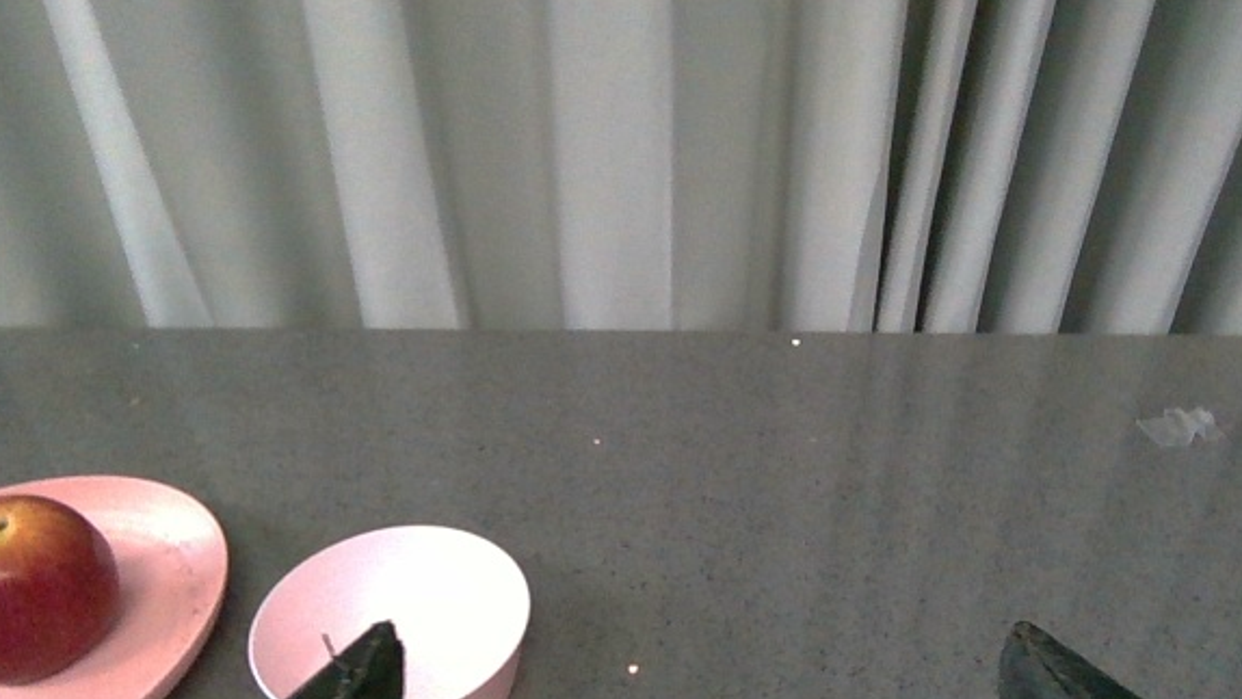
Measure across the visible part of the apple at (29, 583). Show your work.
Real size: about 8.6 cm
Edges: (29, 494), (29, 682)
Size in pixels = 682 - 494 = 188 px
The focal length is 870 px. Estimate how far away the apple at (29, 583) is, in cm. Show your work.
Depth = focal length * real size / size in pixels = 870 * 8.6 / 188 = 39.8 cm
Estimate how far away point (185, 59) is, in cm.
61.2
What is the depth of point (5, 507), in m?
0.391
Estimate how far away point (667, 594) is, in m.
0.449
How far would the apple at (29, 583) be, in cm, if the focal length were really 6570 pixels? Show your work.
Depth = focal length * real size / size in pixels = 6570 * 8.6 / 188 = 300.5 cm
